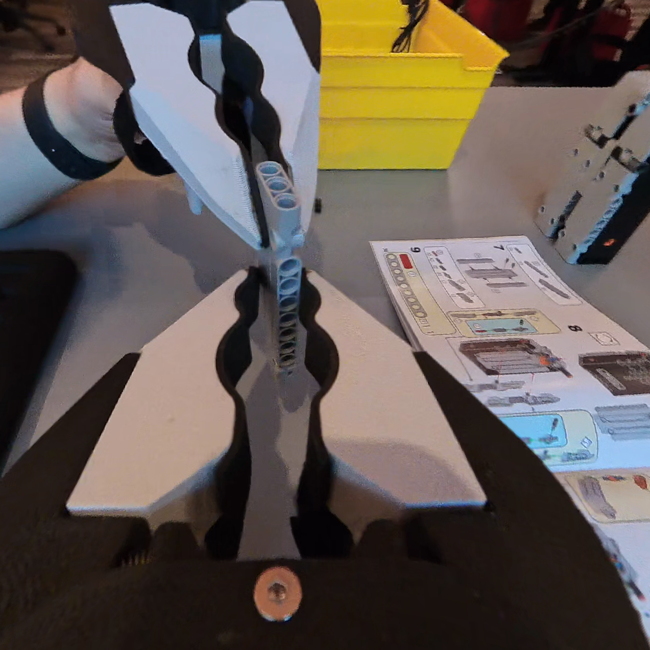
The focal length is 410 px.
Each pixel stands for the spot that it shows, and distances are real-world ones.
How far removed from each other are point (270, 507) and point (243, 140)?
0.540 ft

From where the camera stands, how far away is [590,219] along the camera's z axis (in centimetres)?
30.2

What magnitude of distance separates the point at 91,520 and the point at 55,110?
0.855ft

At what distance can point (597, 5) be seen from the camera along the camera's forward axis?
2.38 m

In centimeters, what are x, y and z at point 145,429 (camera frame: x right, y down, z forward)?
(-3.4, 1.9, 7.4)

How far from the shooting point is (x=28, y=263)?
0.24m

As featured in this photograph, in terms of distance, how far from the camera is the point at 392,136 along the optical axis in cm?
36.6

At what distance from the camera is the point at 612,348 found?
0.807ft

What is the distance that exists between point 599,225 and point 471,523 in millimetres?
302

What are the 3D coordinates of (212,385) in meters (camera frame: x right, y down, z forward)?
(-0.024, 0.012, 0.084)

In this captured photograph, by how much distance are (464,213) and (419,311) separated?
0.14 meters

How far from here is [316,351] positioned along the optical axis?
0.10m

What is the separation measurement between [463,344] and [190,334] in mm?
179

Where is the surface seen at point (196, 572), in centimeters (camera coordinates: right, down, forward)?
(-1.7, 3.1, 5.2)

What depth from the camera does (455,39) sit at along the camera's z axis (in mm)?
394

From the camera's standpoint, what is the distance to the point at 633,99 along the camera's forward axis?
0.27m

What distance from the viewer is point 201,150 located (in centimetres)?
11.6
